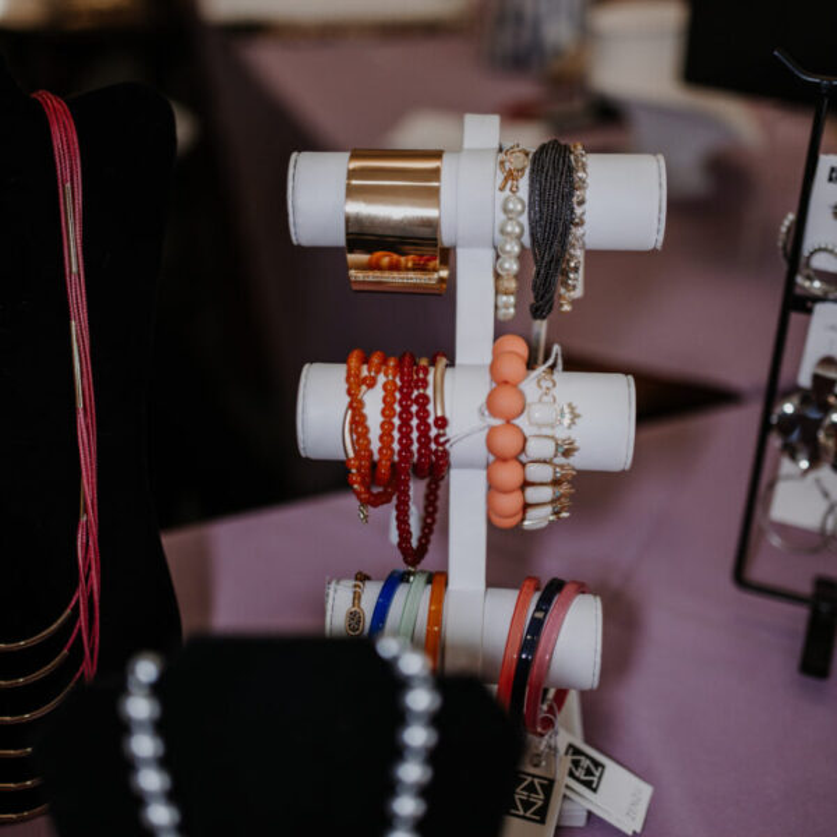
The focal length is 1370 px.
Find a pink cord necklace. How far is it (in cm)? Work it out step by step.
Position in the image: (80, 380)
Edge pixels: (59, 99), (92, 677)
Size in pixels = sqrt((92 - 59)^2 + (677 - 99)^2) = 579 px
True size: about 33.7 cm
Distance = focal length * true size / size in pixels = 1370 * 33.7 / 579 = 79.7 cm
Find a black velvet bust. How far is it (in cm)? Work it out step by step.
Position in the image: (282, 747)
Edge pixels: (39, 751), (516, 747)
Size in pixels = sqrt((516 - 39)^2 + (751 - 747)^2) = 477 px
True size: about 22.4 cm
Distance = focal length * true size / size in pixels = 1370 * 22.4 / 477 = 64.3 cm
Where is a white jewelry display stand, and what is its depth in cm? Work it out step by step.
Position in the image: (472, 382)
Edge pixels: (480, 119), (488, 680)
Size in pixels = sqrt((488 - 480)^2 + (680 - 119)^2) = 561 px
True size: about 32.2 cm
Distance = focal length * true size / size in pixels = 1370 * 32.2 / 561 = 78.6 cm
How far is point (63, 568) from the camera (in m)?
0.831
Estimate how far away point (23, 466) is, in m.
0.806
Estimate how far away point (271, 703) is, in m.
0.633
